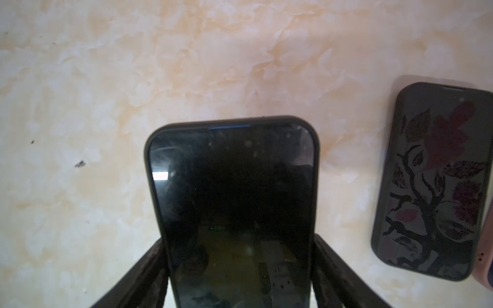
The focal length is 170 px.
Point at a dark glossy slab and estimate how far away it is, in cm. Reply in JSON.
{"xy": [432, 184], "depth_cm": 14.8}
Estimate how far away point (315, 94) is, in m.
0.166
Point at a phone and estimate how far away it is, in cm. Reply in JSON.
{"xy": [231, 186], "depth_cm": 8.1}
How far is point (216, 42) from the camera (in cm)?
17.9
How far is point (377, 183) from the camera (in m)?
0.160
